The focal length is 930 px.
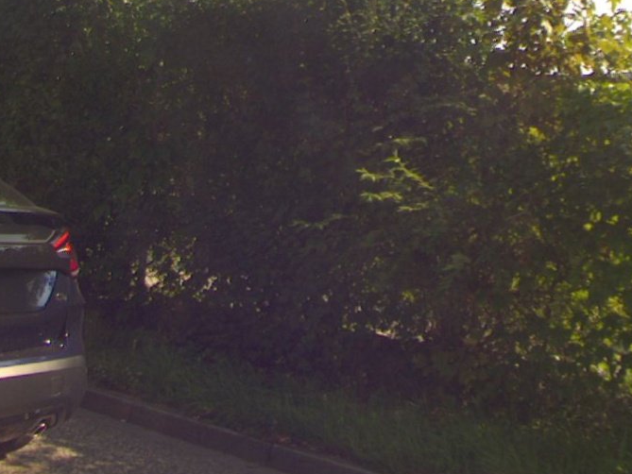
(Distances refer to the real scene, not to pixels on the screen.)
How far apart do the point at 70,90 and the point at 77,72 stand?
162mm

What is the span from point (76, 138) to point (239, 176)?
1.51 metres

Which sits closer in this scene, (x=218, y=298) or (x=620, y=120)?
(x=620, y=120)

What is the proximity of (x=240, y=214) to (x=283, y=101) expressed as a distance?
0.83 meters

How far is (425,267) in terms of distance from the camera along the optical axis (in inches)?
232

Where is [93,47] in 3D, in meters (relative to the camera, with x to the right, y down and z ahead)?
(-1.69, -1.39, 7.02)

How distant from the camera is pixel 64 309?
373cm

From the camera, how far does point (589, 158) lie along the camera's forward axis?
574 centimetres

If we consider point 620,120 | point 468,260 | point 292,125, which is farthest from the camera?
point 292,125

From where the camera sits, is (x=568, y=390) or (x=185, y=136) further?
(x=185, y=136)

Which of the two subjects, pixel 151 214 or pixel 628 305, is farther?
pixel 151 214

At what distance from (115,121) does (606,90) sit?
3633 millimetres

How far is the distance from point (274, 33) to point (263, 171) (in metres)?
0.90

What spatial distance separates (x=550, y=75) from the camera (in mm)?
5766

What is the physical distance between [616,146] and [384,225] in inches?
57.9

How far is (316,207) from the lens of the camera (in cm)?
609

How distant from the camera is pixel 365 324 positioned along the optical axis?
6.06m

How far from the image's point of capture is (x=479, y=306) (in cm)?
574

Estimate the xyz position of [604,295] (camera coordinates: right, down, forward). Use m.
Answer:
(1.63, 0.31, 5.31)

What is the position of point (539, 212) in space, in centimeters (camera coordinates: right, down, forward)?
(131, -14, 547)

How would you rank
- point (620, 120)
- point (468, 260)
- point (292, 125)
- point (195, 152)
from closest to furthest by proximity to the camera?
point (620, 120)
point (468, 260)
point (292, 125)
point (195, 152)

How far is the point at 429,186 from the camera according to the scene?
20.5 ft

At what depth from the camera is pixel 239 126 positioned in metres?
6.77
